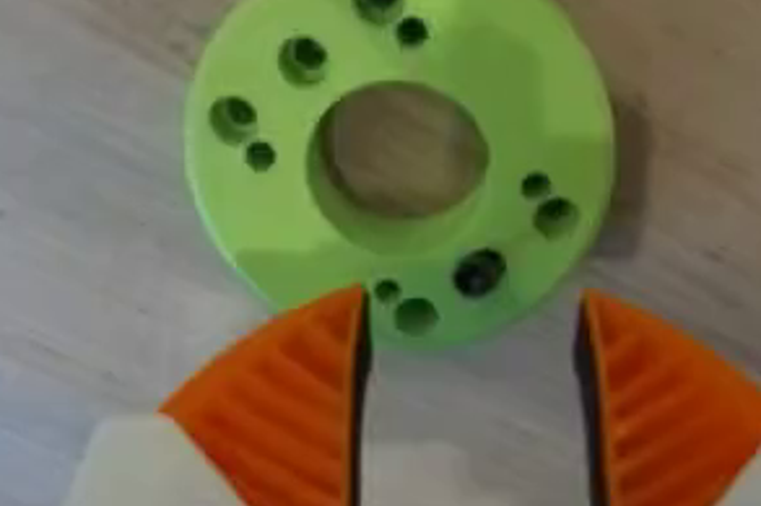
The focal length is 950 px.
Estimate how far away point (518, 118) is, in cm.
19.1
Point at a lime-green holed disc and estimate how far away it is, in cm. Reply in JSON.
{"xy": [401, 6], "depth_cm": 18.1}
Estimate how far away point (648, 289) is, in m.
0.23
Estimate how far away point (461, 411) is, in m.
0.25
